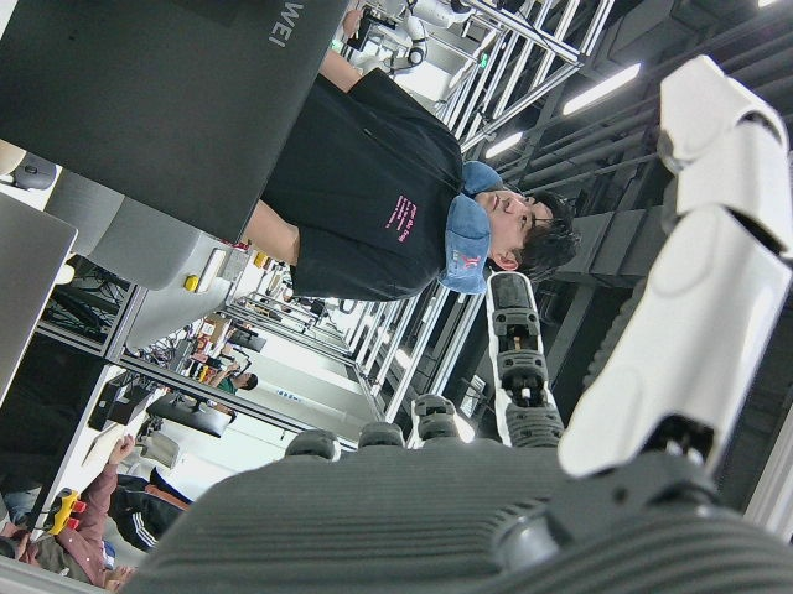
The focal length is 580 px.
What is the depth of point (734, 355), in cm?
7.2
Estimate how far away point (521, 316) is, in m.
0.21
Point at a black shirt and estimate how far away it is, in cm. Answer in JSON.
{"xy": [367, 173], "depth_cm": 120.8}
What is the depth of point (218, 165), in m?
0.61
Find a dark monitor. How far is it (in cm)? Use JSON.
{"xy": [169, 102], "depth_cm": 60.4}
